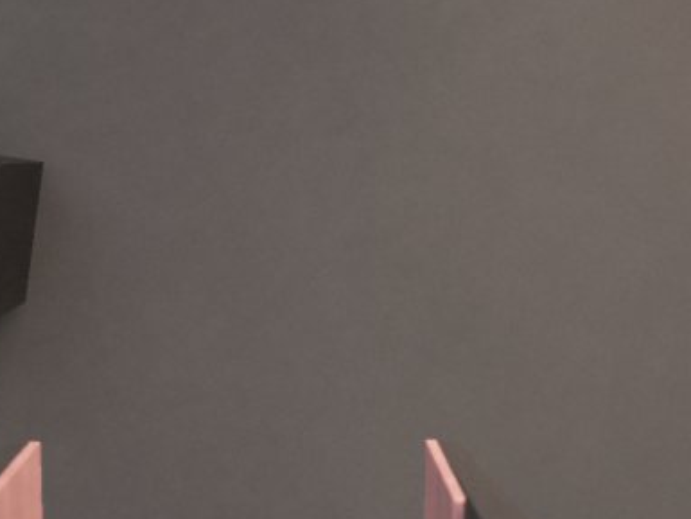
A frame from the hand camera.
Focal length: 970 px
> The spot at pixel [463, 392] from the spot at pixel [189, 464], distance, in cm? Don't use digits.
eight centimetres
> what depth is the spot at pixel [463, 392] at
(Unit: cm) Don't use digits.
twenty-eight centimetres
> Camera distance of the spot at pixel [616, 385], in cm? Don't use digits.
twenty-eight centimetres
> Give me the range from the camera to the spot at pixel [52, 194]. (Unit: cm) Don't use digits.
twenty-six centimetres
